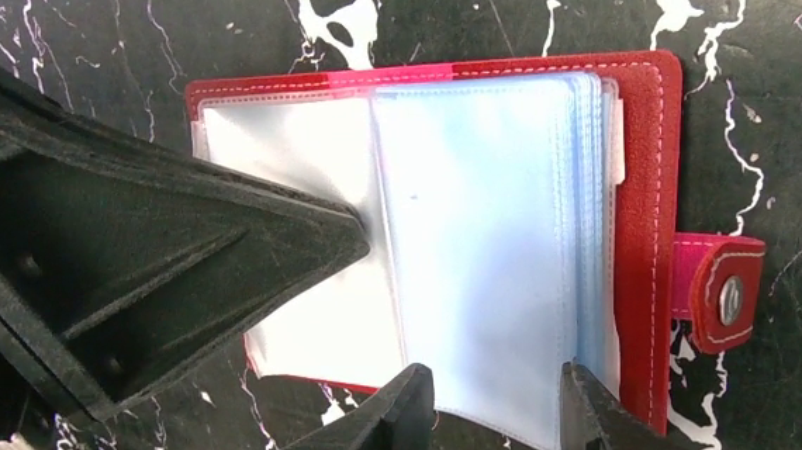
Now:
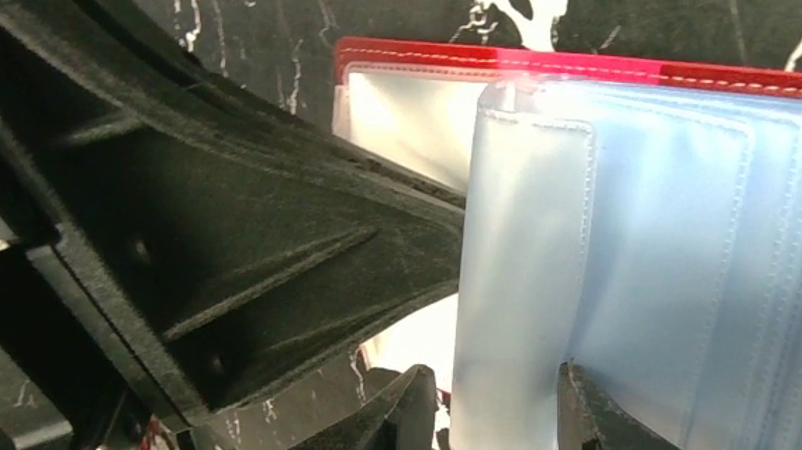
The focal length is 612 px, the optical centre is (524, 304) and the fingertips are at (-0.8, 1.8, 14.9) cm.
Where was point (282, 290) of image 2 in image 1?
[166, 291]
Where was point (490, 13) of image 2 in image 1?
[317, 45]
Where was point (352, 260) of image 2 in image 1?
[228, 259]
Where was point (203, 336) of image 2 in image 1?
[98, 339]
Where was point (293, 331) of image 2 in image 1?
[182, 329]
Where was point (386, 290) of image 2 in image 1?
[262, 283]
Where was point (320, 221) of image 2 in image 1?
[193, 227]
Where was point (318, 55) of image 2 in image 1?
[170, 102]
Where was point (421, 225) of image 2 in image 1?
[285, 222]
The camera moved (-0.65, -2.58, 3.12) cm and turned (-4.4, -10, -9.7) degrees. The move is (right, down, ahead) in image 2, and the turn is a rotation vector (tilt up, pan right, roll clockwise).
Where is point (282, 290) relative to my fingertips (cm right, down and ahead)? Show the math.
In image 1: (166, 291)
Lens distortion: small
With the camera's turn undone = (166, 291) rotated by (4.4, 10, 9.7) degrees = (305, 199)
Shift in y = 199 − 290 = -91 px
Pixels from centre = 199 − 304 = -105 px
Depth = (focal length × move down − pixels from centre × move ahead) ÷ shift = (612 × (-2.58) − (-105) × 3.12) ÷ (-91) = (-1578.96 − (-327.6)) ÷ (-91) = -1251.36 ÷ (-91) = 13.8 cm
Right of the camera = (x − centre x) × depth ÷ focal length = (282 − 524) × 13.8 ÷ 612 = -5.5 cm
Down from the camera = (y − centre y) × depth ÷ focal length = (290 − 304) × 13.8 ÷ 612 = -0.3 cm
Offset = (right, down, depth) − fingertips = (-5.5, -0.3, 13.8) − (-0.8, 1.8, 14.9) = (-4.7, -2.1, -1.1) cm
Between the fingers? no
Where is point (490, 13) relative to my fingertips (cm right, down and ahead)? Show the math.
In image 1: (317, 45)
Lens distortion: small
With the camera's turn undone = (317, 45) rotated by (4.4, 10, 9.7) degrees = (474, -24)
Shift in y = -24 − 13 = -37 px
Pixels from centre = -24 − 304 = -328 px
Depth = (focal length × move down − pixels from centre × move ahead) ÷ shift = (612 × (-2.58) − (-328) × 3.12) ÷ (-37) = (-1578.96 − (-1023.36)) ÷ (-37) = -555.6 ÷ (-37) = 15.0 cm
Right of the camera = (x − centre x) × depth ÷ focal length = (490 − 524) × 15.0 ÷ 612 = -0.8 cm
Down from the camera = (y − centre y) × depth ÷ focal length = (13 − 304) × 15.0 ÷ 612 = -7.1 cm
Offset = (right, down, depth) − fingertips = (-0.8, -7.1, 15.0) − (-0.8, 1.8, 14.9) = (0.0, -8.9, 0.1) cm
Between the fingers? no
